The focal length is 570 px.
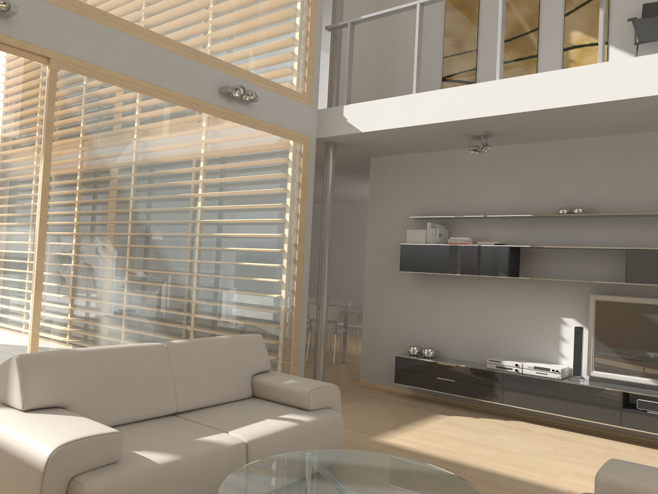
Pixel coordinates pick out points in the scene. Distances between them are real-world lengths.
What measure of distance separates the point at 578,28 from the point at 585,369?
322cm

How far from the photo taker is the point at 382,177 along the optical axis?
22.1 feet

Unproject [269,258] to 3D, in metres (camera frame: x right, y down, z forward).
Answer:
(-0.57, 0.11, 5.43)

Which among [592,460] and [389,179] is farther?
[389,179]

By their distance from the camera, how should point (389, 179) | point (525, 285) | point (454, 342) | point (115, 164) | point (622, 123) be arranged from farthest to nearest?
point (389, 179) → point (454, 342) → point (525, 285) → point (622, 123) → point (115, 164)

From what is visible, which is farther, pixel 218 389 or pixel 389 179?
pixel 389 179

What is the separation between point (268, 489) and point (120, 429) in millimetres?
1042

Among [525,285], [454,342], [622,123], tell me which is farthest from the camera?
[454,342]

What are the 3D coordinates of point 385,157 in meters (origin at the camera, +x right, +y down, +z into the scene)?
(0.67, -1.05, 6.71)

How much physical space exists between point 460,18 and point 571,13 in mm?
1180

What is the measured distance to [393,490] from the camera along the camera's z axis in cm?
259

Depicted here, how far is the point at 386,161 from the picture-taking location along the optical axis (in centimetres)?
670

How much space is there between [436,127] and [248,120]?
172cm

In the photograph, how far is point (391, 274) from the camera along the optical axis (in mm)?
6575

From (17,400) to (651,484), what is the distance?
2897mm

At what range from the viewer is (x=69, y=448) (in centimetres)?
243

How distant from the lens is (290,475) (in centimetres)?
271

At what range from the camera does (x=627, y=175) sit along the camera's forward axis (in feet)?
16.8

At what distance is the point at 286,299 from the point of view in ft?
18.5

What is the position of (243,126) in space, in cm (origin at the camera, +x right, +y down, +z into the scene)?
(-77, -109, 513)

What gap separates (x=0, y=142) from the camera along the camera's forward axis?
11.6ft

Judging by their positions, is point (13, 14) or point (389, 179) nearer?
point (13, 14)

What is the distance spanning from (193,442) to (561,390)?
11.5 ft
